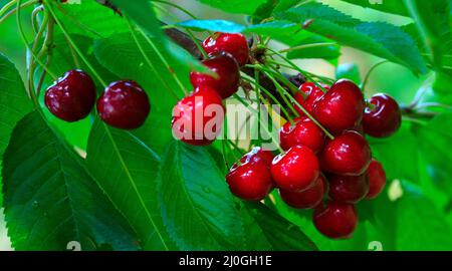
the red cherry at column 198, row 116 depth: 36.6 cm
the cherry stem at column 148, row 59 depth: 38.9 cm
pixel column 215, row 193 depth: 39.5 cm
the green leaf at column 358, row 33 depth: 34.5 cm
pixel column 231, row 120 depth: 52.0 cm
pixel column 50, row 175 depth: 41.0 cm
